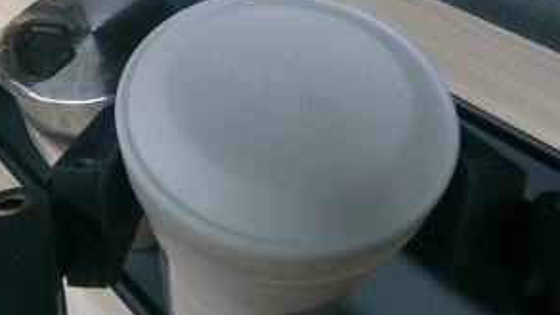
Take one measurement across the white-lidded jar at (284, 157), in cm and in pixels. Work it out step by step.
True span: about 5.3 cm
Opposite edges: (125, 157), (455, 157)
Span in the image = 455 - 125 = 330 px
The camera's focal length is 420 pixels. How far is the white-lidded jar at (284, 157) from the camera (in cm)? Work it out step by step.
Distance = focal length * true span / span in the image = 420 * 5.3 / 330 = 6.7 cm
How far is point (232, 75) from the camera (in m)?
0.075
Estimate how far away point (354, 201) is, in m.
0.061
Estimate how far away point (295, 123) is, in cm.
6.9
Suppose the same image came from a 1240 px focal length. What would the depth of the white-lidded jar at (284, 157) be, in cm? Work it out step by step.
Distance = focal length * true span / span in the image = 1240 * 5.3 / 330 = 19.9 cm
